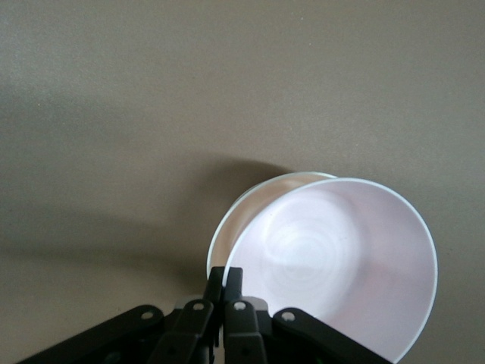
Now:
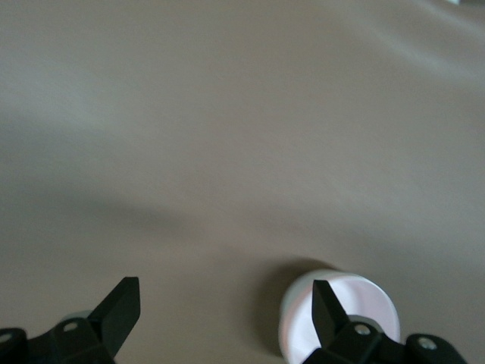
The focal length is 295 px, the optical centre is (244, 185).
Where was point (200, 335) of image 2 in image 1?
[95, 283]
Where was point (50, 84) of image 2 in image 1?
out of view
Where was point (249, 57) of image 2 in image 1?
out of view
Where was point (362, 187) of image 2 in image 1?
[339, 43]
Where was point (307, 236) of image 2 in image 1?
[253, 123]
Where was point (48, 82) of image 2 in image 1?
out of view
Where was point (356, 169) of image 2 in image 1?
[329, 12]
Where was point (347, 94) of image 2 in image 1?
out of view
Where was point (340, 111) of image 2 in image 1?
out of view
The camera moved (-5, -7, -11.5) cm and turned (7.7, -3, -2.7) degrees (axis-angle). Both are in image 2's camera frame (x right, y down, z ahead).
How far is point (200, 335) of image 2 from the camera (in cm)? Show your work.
In image 1: (95, 283)
Lens distortion: small
With the camera's turn undone = (95, 283) rotated by (-7.7, 3, 2.7) degrees = (101, 319)
Shift in x = 101 - 200 = -99 px
Pixels from centre = 101 - 244 = -143 px
Depth = (focal length · move right - pixels from centre · move ahead) / shift = (295 · (-5) - (-143) · (-11.5)) / (-99) = (-1475 - 1644.5) / (-99) = -3119.5 / (-99) = 31.5 cm
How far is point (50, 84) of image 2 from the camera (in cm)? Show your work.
In image 1: out of view, so can't triangulate
Estimated depth ≈ 28.8 cm
